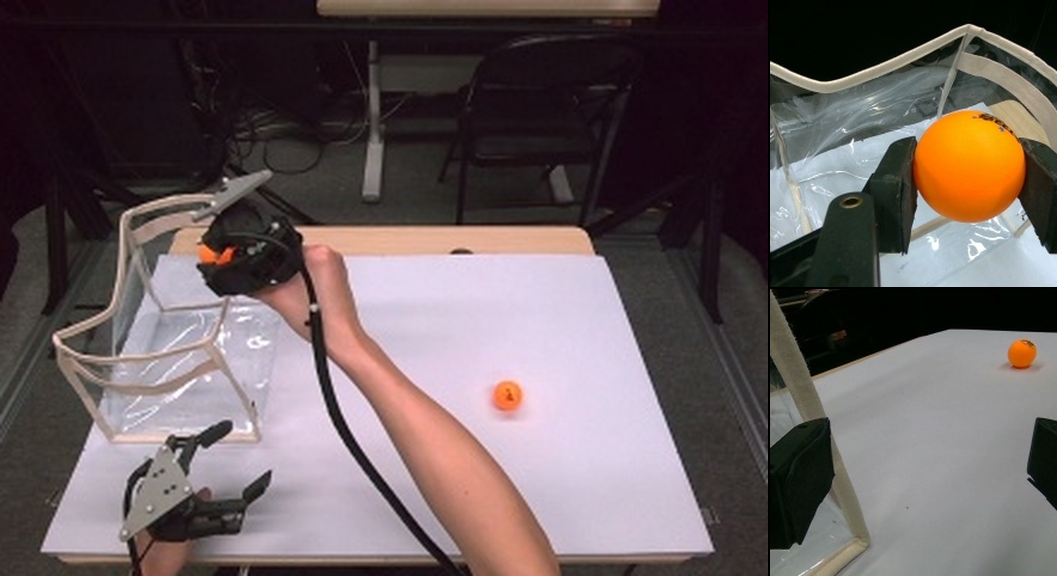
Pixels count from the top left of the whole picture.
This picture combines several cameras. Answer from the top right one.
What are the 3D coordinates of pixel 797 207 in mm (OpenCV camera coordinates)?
(-147, 83, 355)

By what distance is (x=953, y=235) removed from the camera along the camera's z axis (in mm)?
345

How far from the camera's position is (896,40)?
32.75 inches

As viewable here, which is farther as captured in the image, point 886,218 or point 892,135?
point 892,135

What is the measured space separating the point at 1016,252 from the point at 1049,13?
1188 mm

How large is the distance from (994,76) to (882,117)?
0.494ft

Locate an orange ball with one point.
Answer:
[967,165]

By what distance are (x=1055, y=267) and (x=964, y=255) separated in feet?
0.404

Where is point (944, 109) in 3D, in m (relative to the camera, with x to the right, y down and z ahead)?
(0.047, -0.052, 0.392)

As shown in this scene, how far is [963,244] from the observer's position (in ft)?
1.109

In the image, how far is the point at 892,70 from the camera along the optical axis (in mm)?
232

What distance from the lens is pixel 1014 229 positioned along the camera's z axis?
34.7 centimetres

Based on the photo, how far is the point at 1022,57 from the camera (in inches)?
10.21

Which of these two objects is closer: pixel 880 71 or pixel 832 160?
pixel 880 71

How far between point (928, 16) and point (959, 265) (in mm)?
754

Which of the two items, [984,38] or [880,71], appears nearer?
[880,71]

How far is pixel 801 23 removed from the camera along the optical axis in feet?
2.247

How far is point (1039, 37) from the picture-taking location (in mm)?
1208
